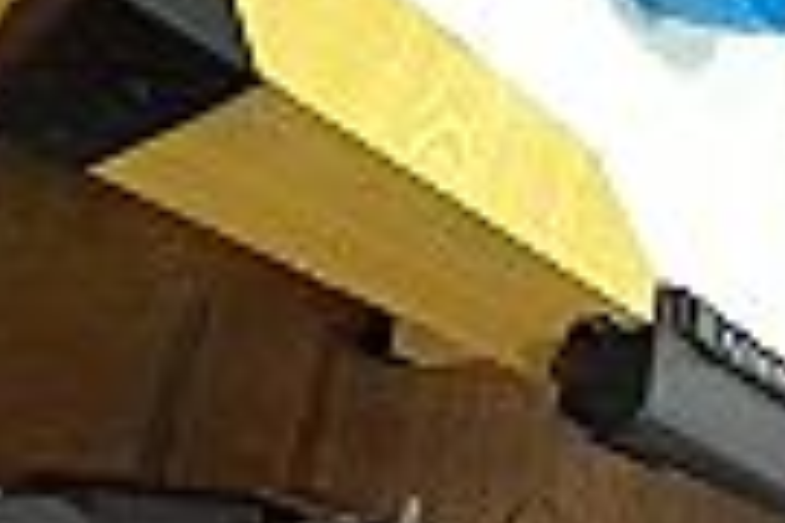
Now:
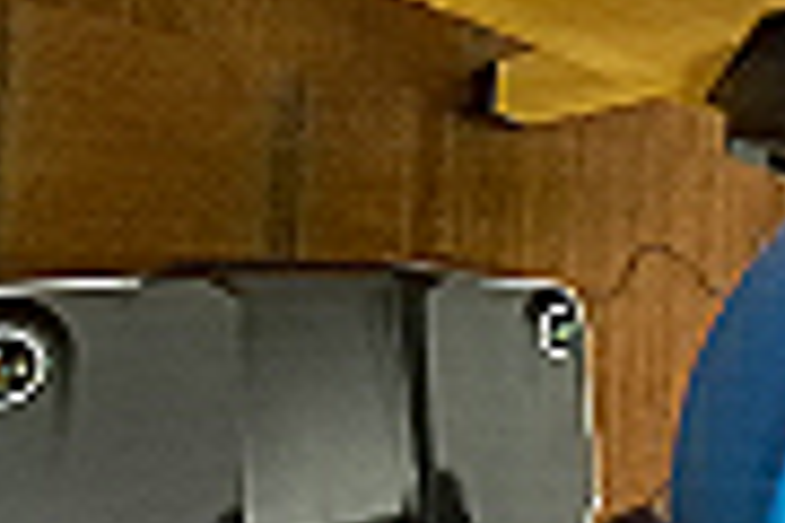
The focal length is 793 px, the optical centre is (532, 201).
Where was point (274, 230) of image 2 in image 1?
[147, 449]
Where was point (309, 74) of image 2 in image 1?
[217, 296]
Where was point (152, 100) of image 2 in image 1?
[55, 306]
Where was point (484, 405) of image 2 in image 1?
out of view
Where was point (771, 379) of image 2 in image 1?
out of view
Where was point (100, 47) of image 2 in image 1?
[17, 252]
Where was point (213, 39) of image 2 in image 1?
[130, 254]
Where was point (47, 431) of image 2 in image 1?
out of view
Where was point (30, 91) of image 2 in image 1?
out of view
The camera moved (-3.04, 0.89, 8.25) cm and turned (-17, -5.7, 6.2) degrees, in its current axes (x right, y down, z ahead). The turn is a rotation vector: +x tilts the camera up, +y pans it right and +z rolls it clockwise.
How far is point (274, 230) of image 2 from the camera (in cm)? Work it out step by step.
Same point in image 1: (147, 449)
Lens distortion: small
Corrected for the turn = (147, 449) rotated by (17, 5.7, -6.2) degrees = (271, 234)
Disparity in y = 234 − 230 = 4 px, too small to triangulate
Depth by eye ≈ 97.6 cm
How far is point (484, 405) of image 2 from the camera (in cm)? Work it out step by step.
Same point in image 1: out of view, so can't triangulate
Depth by eye ≈ 82.9 cm
